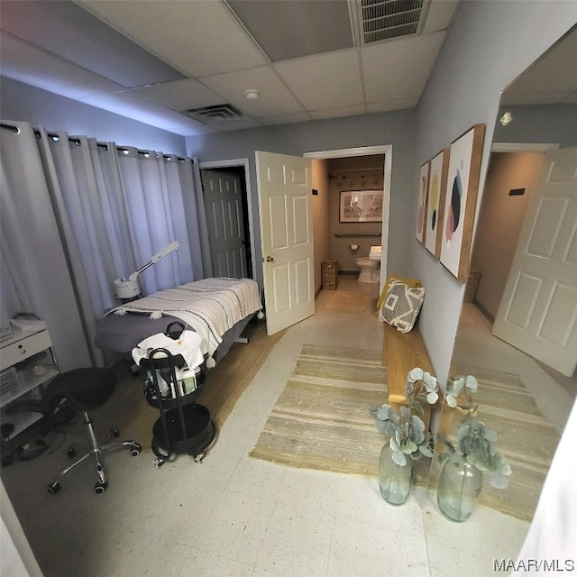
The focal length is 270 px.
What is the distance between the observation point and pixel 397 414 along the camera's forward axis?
1421 millimetres

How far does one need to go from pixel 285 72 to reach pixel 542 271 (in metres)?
2.19

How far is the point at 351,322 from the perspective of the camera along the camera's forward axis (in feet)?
11.4

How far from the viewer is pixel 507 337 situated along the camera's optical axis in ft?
2.80

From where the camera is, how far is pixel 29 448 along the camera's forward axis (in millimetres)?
1771

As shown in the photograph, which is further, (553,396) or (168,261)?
(168,261)

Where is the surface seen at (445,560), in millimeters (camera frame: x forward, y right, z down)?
(1077, 632, 1092)

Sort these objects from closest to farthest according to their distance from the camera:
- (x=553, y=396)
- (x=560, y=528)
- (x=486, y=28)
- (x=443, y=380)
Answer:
1. (x=560, y=528)
2. (x=553, y=396)
3. (x=486, y=28)
4. (x=443, y=380)

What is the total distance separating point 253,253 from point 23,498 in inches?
118

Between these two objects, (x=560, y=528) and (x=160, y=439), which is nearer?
(x=560, y=528)

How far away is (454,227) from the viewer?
1269 mm

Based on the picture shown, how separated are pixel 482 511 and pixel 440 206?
144cm

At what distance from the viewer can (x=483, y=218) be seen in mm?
991

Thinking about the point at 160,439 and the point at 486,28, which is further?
the point at 160,439

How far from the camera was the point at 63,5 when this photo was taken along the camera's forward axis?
1.29m

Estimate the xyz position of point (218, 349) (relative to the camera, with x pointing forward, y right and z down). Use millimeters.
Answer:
(2375, -619, 539)

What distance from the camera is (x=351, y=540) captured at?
1.22 metres

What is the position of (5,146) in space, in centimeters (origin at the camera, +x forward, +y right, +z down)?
(179, -189, -95)

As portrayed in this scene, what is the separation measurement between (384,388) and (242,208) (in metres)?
3.59

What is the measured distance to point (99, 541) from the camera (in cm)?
126

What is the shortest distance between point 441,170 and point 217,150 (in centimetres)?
298

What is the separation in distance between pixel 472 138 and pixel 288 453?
1.87m

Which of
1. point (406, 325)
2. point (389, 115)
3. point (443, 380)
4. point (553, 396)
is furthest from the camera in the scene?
point (389, 115)
